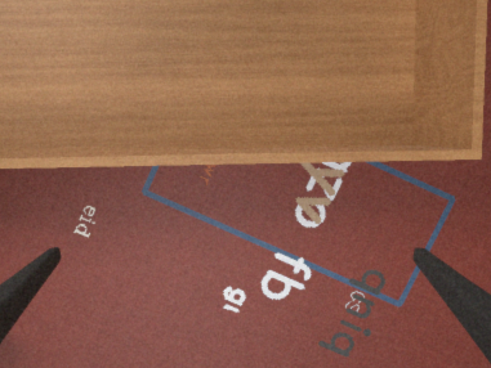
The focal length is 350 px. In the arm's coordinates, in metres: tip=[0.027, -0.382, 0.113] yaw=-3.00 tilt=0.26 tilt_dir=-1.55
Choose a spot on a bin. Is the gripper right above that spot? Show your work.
Bin: pixel (147, 7)
Where the gripper would land: (228, 190)
Offset right in the picture ≈ -0.044 m
Offset up in the picture ≈ 0.104 m
Picture right, in the arm's axes = (cos(yaw), sin(yaw)) = (cos(-3.00), sin(-3.00)) = (-0.990, -0.141)
Picture up, in the arm's axes = (-sin(yaw), cos(yaw)) = (0.141, -0.990)
Move = offset right · picture right + offset up · picture up = -0.044 · (-0.990, -0.141) + 0.104 · (0.141, -0.990) = (0.058, -0.097) m
Goal = tip + move = (0.027, -0.382) + (0.058, -0.097) = (0.085, -0.479) m
Length of the move = √(0.058² + (-0.097)²) = 0.113 m
Lined up (within 0.02 m)? 0.113 ≥ 0.02, so no
